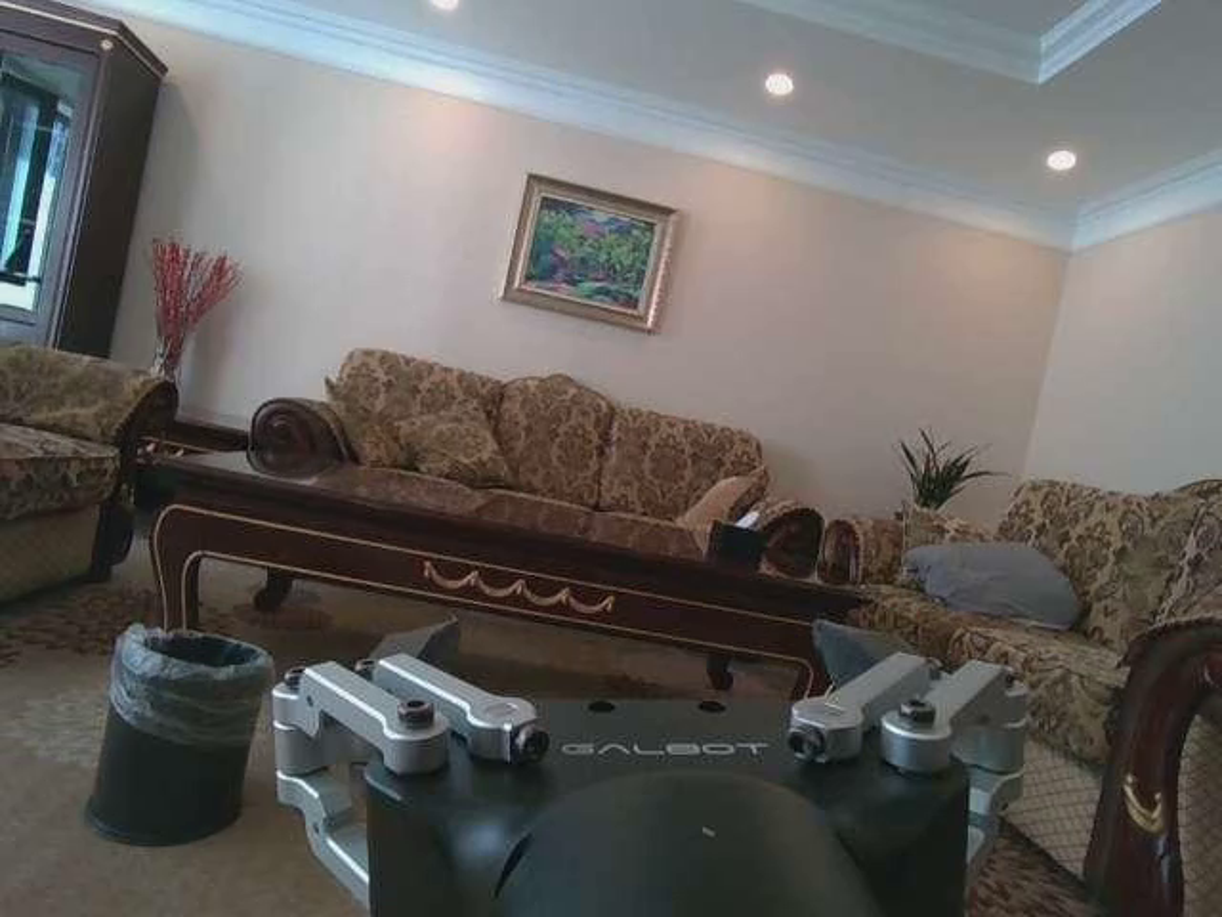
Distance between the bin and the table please 0.75 metres
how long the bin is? 0.34 metres
